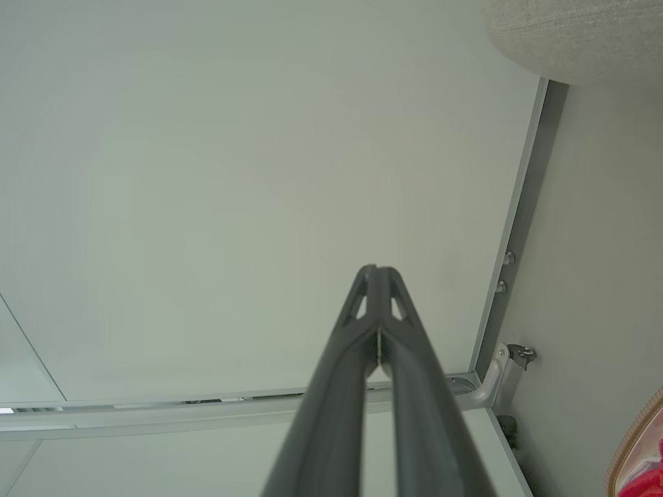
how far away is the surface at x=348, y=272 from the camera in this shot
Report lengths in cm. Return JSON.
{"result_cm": 80.2}
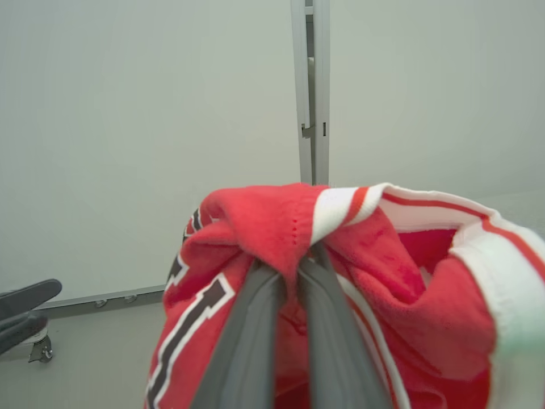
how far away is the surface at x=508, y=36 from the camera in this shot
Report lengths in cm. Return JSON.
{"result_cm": 67.9}
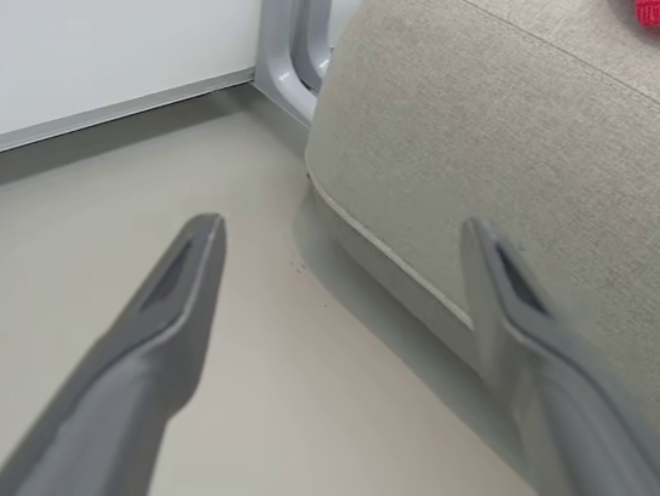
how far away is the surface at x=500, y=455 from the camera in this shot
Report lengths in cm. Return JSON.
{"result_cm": 53.8}
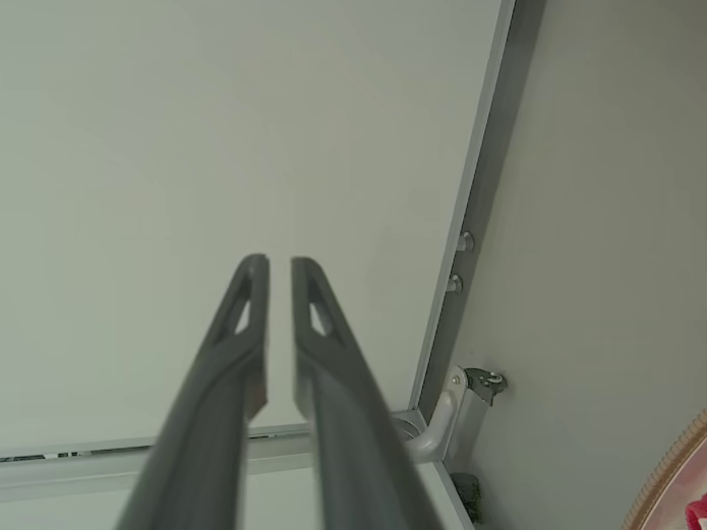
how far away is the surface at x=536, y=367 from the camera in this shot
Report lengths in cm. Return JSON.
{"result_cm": 81.8}
